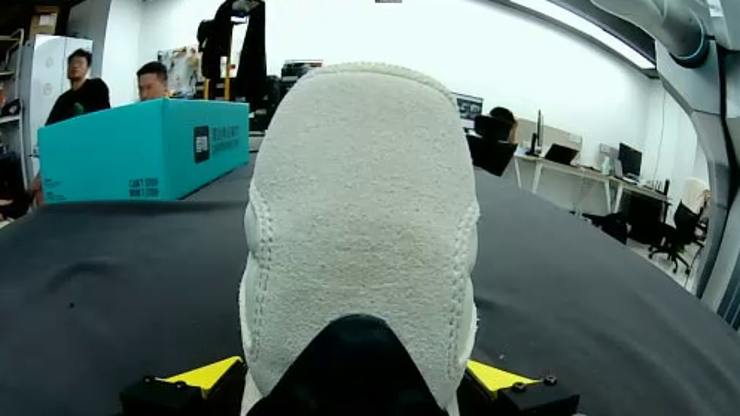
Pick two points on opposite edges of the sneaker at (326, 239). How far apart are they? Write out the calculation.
Physical size ≈ 6.1 cm
Edges: (245, 236), (476, 246)
Size in the image = √((476 - 245)² + (246 - 236)²) = 231 px
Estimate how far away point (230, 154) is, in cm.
56.2
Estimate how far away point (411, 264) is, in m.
0.074
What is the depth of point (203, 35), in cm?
197.4
